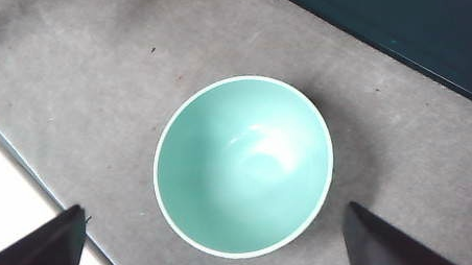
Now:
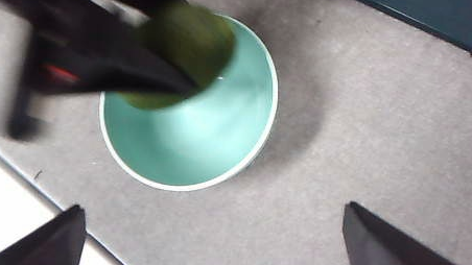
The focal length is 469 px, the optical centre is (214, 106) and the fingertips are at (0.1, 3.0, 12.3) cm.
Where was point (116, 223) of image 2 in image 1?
out of view
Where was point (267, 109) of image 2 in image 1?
[321, 179]
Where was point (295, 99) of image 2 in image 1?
[348, 168]
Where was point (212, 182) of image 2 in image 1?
[259, 252]
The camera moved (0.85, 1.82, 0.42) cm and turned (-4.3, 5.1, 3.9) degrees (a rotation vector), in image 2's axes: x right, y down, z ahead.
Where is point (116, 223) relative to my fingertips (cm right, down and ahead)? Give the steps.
Match in image 1: out of view, so can't triangulate
Estimated depth ≈ 34.8 cm
Right of the camera = (x - centre x) · depth / focal length = (116 - 214) · 34.8 / 469 = -7.3 cm
Down from the camera = (y - centre y) · depth / focal length = (223 - 106) · 34.8 / 469 = 8.7 cm
From the fingertips = (right, down, depth) - fingertips = (-7.3, 8.7, 34.8) - (0.1, 3.0, 12.3) = (-7.4, 5.7, 22.5) cm
Would closing now pinch that exact spot? no
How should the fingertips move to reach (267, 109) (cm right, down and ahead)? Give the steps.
Match in image 1: (321, 179)
Lens distortion: small
Corrected for the turn = (321, 179) rotated by (4.3, -5.1, -3.9) degrees = (281, 137)
Parallax in y = 137 - 109 = 28 px
Pixels from centre = 137 - 106 = 31 px
Depth = (focal length · move down - pixels from centre · move ahead) / parallax = (469 · 1.82 - 31 · 0.42) / 28 = (853.58 - 13.02) / 28 = 840.56 / 28 = 30.0 cm
Right of the camera = (x - centre x) · depth / focal length = (267 - 214) · 30.0 / 469 = 3.4 cm
Down from the camera = (y - centre y) · depth / focal length = (109 - 106) · 30.0 / 469 = 0.2 cm
From the fingertips = (right, down, depth) - fingertips = (3.4, 0.2, 30.0) - (0.1, 3.0, 12.3) = (3.3, -2.8, 17.7) cm
Would closing now pinch that exact spot? no
